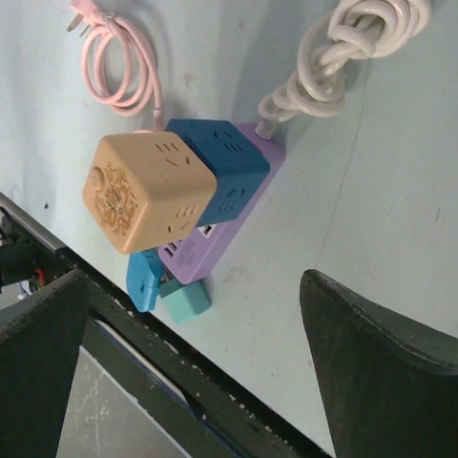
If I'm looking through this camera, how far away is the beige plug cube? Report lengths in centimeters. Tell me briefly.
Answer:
Depth: 22.4 centimetres.
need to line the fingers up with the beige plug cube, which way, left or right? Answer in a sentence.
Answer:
That's left.
